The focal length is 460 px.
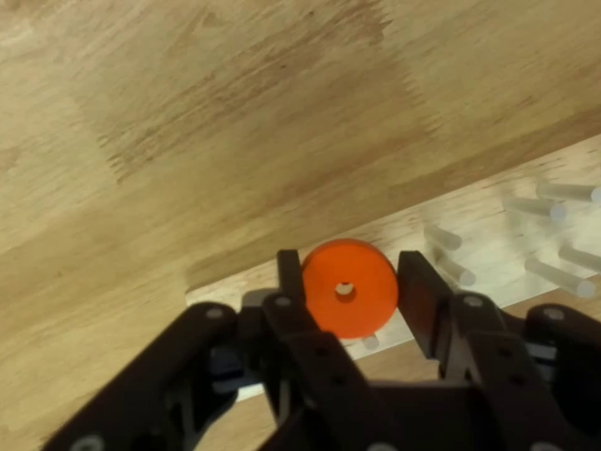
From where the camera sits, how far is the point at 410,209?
0.206 m

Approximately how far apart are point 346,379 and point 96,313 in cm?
15.8

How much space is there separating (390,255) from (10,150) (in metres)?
0.177

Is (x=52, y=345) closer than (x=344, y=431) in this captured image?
No

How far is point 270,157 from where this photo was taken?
0.662 ft

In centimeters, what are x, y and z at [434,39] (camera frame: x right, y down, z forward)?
(5.6, -7.8, 19.8)

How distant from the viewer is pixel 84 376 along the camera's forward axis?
8.30 inches

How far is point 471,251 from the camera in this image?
208 mm

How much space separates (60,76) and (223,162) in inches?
3.19

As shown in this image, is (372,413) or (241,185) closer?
(372,413)

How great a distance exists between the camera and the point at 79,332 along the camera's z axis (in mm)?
208

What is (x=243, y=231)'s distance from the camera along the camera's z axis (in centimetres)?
20.5

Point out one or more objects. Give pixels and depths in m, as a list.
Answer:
- orange disc (366, 289): 0.167 m

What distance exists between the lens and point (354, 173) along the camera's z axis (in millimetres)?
204

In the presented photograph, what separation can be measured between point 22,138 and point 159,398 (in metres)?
0.164

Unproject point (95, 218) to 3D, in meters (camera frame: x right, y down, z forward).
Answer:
(-0.094, -0.003, 0.203)

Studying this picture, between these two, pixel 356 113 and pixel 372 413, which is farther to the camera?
pixel 356 113

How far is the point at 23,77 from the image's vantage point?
0.638ft
